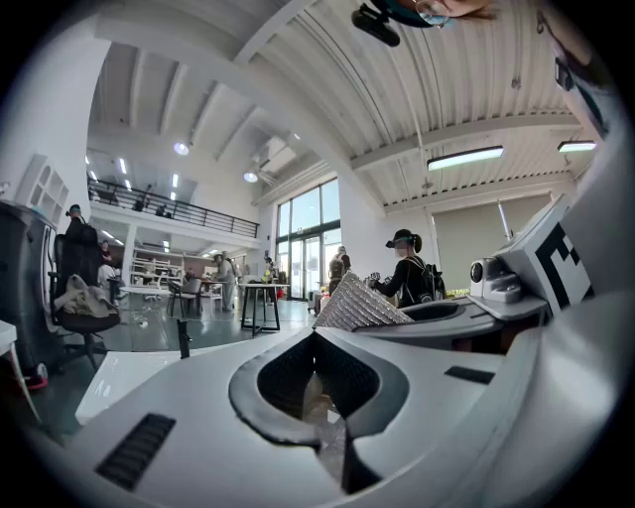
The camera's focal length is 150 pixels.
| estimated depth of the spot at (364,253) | 3.75 metres |
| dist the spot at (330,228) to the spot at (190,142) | 6.42 metres |
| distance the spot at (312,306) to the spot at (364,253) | 1.91 metres |
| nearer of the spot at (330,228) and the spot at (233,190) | The spot at (330,228) |
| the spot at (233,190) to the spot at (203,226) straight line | 2.30 metres |
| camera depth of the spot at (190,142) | 4.03 metres |
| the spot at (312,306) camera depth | 3.67 metres |
